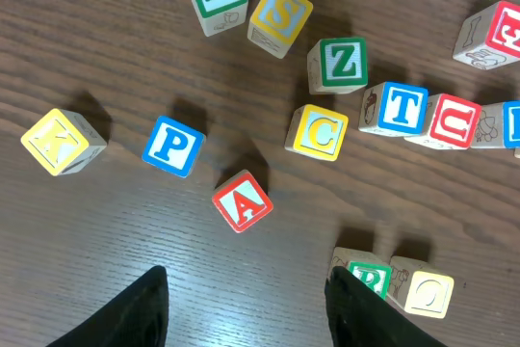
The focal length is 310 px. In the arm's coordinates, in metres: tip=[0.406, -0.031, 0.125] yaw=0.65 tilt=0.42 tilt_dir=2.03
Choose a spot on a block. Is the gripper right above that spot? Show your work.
Block: pixel (64, 143)
Spot straight below the gripper: (229, 219)
Offset right in the picture ≈ -0.100 m
Offset up in the picture ≈ 0.047 m
Picture right, in the arm's axes = (cos(yaw), sin(yaw)) = (cos(0.65), sin(0.65)) = (0.796, 0.605)
Picture up, in the arm's axes = (-sin(yaw), cos(yaw)) = (-0.605, 0.796)
Move = offset right × picture right + offset up × picture up = -0.100 × (0.796, 0.605) + 0.047 × (-0.605, 0.796) = (-0.108, -0.023) m
Goal = tip + move = (0.406, -0.031) + (-0.108, -0.023) = (0.298, -0.054) m
Distance to move = √((-0.108)² + (-0.023)²) = 0.110 m
Lined up (within 0.02 m)? 0.110 ≥ 0.02, so no
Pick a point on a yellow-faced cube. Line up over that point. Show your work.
Yellow-faced cube: pixel (421, 287)
Spot straight below the gripper: (229, 219)
Offset right in the picture ≈ 0.130 m
Offset up in the picture ≈ -0.047 m
Picture right, in the arm's axes = (cos(yaw), sin(yaw)) = (cos(0.65), sin(0.65)) = (0.796, 0.605)
Picture up, in the arm's axes = (-sin(yaw), cos(yaw)) = (-0.605, 0.796)
Move = offset right × picture right + offset up × picture up = 0.130 × (0.796, 0.605) + (-0.047) × (-0.605, 0.796) = (0.132, 0.041) m
Goal = tip + move = (0.406, -0.031) + (0.132, 0.041) = (0.538, 0.010) m
Distance to move = √(0.132² + 0.041²) = 0.138 m
Lined up before moving (within 0.02 m)? 0.138 ≥ 0.02, so no
